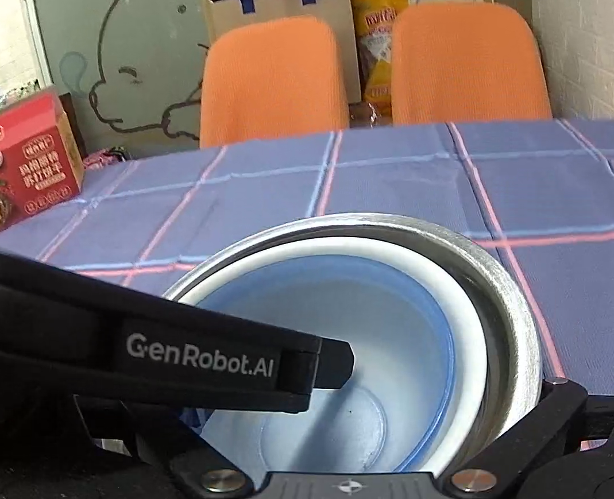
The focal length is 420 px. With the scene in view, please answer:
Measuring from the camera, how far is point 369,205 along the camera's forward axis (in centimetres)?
37.7

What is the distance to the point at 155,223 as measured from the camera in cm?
42.5

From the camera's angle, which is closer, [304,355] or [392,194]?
[304,355]

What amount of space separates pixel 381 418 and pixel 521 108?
94.8 cm

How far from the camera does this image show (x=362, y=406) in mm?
137

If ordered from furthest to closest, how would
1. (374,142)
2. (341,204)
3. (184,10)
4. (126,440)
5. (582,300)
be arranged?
(184,10) > (374,142) > (341,204) > (582,300) > (126,440)

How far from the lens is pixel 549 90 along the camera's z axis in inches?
43.64

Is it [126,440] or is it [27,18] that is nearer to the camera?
[126,440]

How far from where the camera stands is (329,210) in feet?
1.253

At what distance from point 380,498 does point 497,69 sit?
1.011m

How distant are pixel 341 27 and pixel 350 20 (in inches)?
1.23

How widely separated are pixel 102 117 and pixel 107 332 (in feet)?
6.106

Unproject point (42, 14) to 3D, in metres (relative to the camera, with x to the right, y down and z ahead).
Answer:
(-1.176, -0.998, 1.383)

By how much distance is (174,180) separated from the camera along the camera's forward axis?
20.25 inches

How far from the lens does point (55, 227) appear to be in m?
0.479

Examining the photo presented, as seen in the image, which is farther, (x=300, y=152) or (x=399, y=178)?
(x=300, y=152)

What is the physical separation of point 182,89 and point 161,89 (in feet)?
0.297

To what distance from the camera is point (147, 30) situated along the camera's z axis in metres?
1.401

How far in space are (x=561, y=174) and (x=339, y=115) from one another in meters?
0.606

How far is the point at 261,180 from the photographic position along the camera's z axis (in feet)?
1.528

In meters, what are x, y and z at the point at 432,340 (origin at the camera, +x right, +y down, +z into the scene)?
(0.037, 0.028, 0.123)

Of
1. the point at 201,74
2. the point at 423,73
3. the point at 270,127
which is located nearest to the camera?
the point at 423,73

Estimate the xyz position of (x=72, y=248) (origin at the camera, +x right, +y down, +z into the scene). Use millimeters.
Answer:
(-256, -1, 416)
